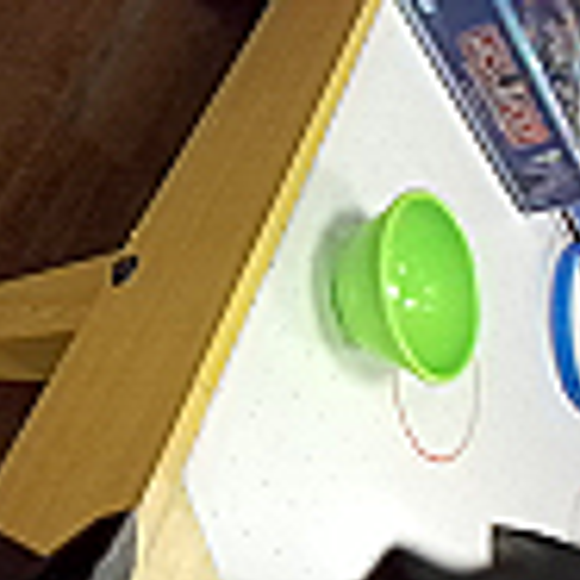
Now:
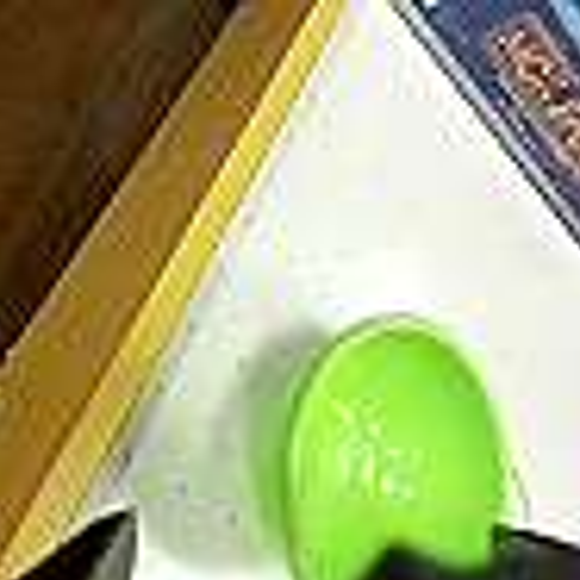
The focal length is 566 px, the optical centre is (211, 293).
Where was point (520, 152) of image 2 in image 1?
[476, 123]
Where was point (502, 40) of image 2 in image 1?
[470, 38]
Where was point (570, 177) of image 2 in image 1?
[506, 142]
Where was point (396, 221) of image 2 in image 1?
[401, 155]
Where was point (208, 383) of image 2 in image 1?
[308, 231]
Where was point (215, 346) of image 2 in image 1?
[311, 210]
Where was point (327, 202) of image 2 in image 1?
[365, 135]
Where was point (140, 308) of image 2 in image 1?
[288, 171]
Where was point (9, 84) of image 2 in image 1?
[6, 49]
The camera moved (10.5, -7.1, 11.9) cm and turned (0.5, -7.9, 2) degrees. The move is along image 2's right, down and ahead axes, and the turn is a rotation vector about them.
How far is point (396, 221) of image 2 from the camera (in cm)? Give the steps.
In image 1: (401, 155)
Lens distortion: small
With the camera's turn undone = (401, 155) rotated by (-0.5, 7.9, -2) degrees = (487, 144)
Disparity in x = 487 − 396 = 91 px
Pixels from centre = 487 − 211 = 276 px
Depth = (focal length × move right − pixels from centre × move ahead) ÷ disparity = (566 × 10.5 − 276 × 11.9) ÷ 91 = (5943 − 3284.4) ÷ 91 = 2658.6 ÷ 91 = 29.2 cm
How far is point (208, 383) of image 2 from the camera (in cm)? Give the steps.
In image 1: (308, 231)
Lens distortion: small
With the camera's turn undone = (308, 231) rotated by (-0.5, 7.9, -2) degrees = (388, 229)
Disparity in x = 388 − 208 = 180 px
Pixels from centre = 388 − 211 = 177 px
Depth = (focal length × move right − pixels from centre × move ahead) ÷ disparity = (566 × 10.5 − 177 × 11.9) ÷ 180 = (5943 − 2106.3) ÷ 180 = 3836.7 ÷ 180 = 21.3 cm
